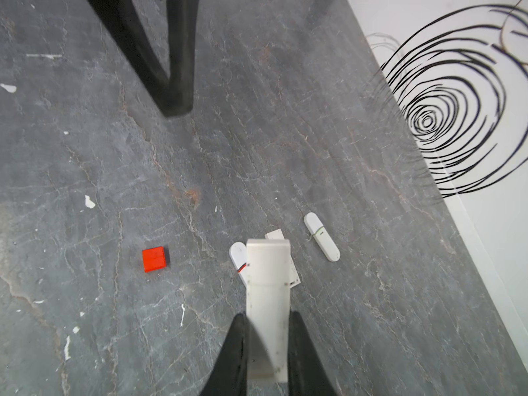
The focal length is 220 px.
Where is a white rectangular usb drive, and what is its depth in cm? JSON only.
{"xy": [313, 223], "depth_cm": 25.9}
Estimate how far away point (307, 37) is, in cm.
40.5
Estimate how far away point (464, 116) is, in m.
0.41
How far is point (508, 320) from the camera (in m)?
0.37
